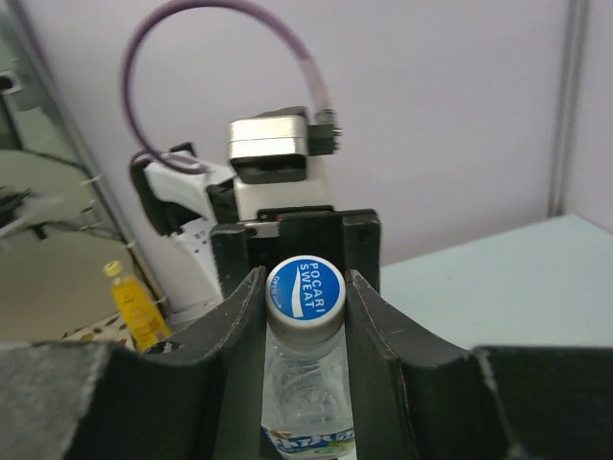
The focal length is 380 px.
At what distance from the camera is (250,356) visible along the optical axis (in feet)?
0.259

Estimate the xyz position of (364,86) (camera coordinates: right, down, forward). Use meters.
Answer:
(0.109, -0.296, 0.758)

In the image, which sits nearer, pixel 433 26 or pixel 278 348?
pixel 278 348

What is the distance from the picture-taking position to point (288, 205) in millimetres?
238

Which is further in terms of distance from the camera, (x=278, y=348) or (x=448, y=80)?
(x=448, y=80)

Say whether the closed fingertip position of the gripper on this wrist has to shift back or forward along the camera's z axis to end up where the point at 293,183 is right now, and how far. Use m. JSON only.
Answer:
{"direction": "forward", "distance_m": 0.082}

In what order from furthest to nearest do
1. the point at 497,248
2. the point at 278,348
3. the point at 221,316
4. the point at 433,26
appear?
the point at 497,248 → the point at 433,26 → the point at 278,348 → the point at 221,316

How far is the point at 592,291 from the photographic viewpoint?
2.271ft

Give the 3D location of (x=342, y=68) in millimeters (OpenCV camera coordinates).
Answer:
(62, -324, 737)

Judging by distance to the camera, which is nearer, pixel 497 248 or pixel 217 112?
pixel 217 112

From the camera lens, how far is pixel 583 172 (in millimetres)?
857

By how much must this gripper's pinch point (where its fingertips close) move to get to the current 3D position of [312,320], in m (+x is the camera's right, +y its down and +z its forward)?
(0.002, 0.012, -0.029)

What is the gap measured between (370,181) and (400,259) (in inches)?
9.23

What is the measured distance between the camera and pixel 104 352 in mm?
34

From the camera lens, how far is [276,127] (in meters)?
0.200

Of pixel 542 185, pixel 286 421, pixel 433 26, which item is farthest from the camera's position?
pixel 542 185

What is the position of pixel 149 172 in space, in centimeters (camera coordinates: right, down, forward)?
(-21.4, -7.9, 49.7)

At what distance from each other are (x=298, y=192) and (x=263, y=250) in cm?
4.3

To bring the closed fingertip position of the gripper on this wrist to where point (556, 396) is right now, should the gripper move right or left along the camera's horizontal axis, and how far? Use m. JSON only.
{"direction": "right", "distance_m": 0.022}

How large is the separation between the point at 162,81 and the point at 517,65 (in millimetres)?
723

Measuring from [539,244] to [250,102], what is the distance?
0.704m

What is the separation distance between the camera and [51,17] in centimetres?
62.6

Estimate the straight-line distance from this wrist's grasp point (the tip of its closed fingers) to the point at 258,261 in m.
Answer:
0.095

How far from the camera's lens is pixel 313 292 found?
0.127 m

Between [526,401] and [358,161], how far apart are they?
0.821 metres

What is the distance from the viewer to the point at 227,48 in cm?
69.0

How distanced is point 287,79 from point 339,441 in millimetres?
693
